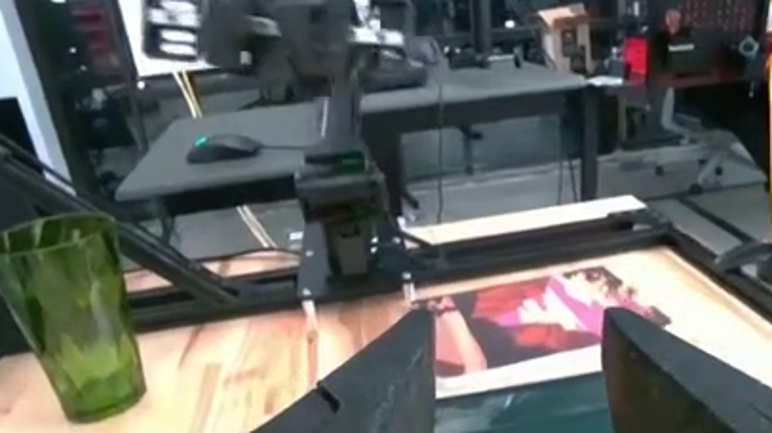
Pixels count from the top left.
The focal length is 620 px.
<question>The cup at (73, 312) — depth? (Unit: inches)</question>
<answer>The cup at (73, 312) sits 18.5 inches from the camera.</answer>
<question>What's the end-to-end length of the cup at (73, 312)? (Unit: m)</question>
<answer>The overall length of the cup at (73, 312) works out to 0.170 meters.</answer>
